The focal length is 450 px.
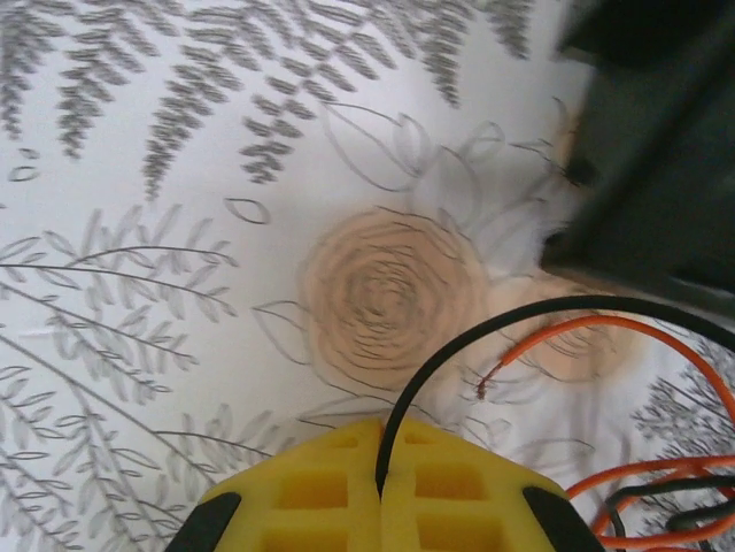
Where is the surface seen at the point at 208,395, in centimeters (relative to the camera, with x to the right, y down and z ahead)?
(-3.4, 2.5, 9.3)

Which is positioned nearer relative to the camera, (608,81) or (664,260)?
(664,260)

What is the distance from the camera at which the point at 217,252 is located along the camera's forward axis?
0.307 ft

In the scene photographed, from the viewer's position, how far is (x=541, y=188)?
3.90 inches

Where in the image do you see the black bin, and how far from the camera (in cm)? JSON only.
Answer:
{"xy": [655, 138], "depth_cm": 5.2}

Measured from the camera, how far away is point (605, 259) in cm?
6.4

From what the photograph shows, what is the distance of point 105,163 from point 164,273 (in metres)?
0.026

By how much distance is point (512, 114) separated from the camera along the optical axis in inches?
3.90

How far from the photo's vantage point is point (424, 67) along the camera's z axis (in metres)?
0.098

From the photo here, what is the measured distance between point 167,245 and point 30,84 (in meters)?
0.044

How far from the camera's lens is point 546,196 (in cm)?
9.9

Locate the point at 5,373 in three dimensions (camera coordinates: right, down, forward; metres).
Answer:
(-0.075, 0.020, 0.090)

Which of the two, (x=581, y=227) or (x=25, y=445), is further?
(x=25, y=445)

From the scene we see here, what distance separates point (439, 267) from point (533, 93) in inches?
1.75

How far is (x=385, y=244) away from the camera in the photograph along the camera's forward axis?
3.79 inches

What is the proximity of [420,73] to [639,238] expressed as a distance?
0.198 feet

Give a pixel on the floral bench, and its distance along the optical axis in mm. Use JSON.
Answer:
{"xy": [172, 230], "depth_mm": 93}

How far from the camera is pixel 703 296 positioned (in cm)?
6.7
